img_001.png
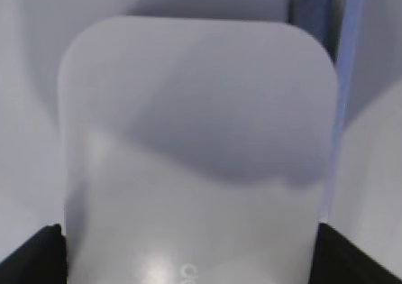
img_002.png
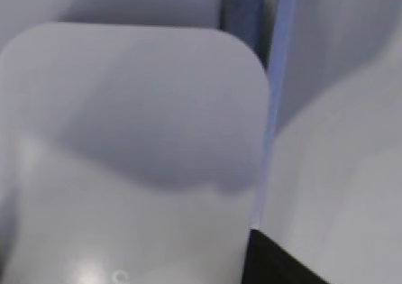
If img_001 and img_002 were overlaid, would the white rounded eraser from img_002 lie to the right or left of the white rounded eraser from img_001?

left

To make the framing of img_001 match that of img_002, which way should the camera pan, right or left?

right

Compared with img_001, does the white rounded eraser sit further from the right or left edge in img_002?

right

